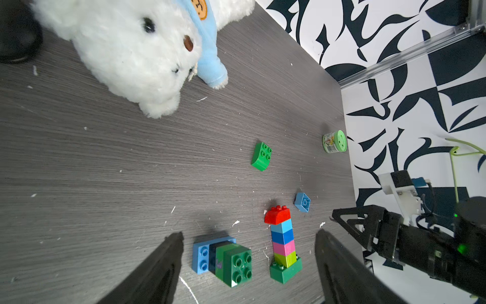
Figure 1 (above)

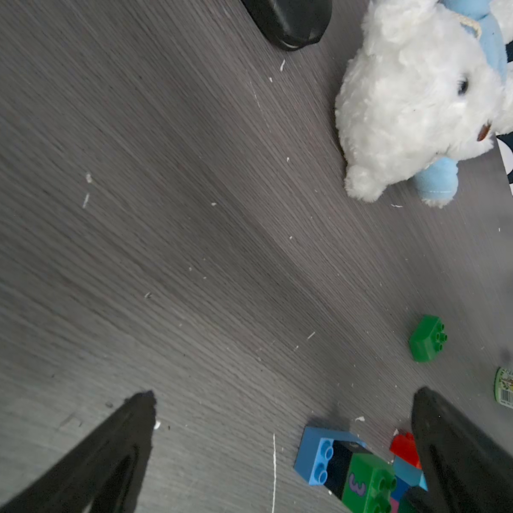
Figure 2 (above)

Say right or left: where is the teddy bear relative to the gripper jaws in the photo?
Right.
